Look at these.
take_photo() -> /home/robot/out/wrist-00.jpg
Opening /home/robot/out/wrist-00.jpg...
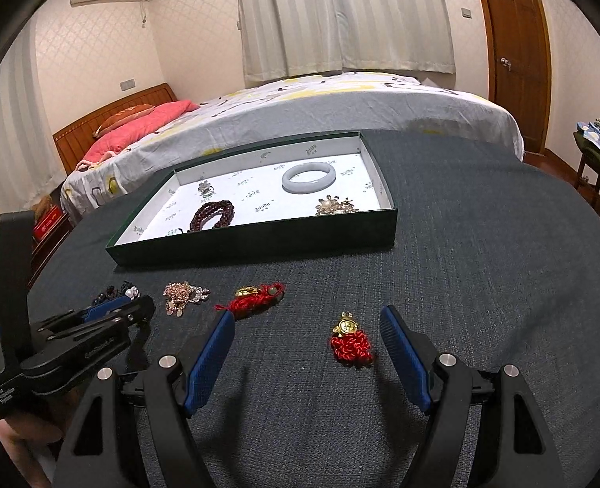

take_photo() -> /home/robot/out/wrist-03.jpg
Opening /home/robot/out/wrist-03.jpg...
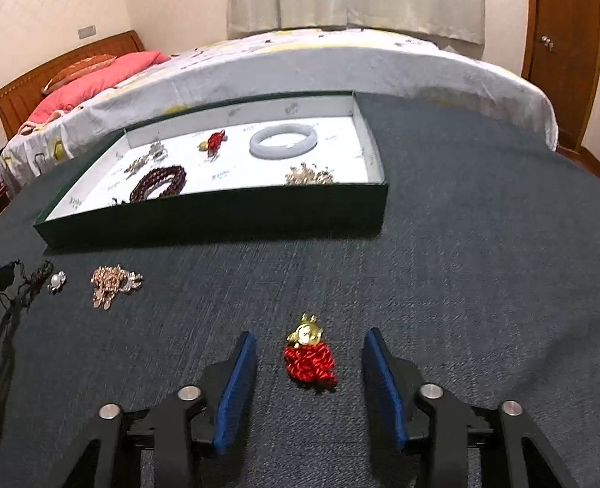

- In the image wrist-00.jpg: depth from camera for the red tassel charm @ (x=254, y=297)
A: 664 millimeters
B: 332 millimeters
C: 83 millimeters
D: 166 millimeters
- D: 166 millimeters
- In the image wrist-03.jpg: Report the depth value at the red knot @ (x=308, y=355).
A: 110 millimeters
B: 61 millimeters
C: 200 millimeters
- A: 110 millimeters
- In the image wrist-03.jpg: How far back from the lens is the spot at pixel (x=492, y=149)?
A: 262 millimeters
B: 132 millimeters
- A: 262 millimeters
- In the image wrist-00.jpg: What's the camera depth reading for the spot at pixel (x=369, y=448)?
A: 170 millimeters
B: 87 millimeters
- B: 87 millimeters
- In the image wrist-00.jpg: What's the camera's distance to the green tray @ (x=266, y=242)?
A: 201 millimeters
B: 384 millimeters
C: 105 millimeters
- A: 201 millimeters
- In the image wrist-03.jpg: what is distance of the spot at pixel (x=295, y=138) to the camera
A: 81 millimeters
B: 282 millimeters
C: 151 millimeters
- B: 282 millimeters
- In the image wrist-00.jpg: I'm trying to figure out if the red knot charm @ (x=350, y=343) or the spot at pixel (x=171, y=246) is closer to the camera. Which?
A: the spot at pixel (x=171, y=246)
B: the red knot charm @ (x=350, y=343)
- B: the red knot charm @ (x=350, y=343)
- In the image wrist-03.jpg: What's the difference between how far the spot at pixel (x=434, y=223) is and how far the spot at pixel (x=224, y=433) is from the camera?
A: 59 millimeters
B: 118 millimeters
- B: 118 millimeters
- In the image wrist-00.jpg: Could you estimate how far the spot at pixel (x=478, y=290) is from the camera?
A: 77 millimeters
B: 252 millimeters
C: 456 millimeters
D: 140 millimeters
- D: 140 millimeters
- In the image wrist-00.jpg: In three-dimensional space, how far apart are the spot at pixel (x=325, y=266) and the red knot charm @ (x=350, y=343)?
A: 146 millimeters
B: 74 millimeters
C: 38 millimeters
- B: 74 millimeters
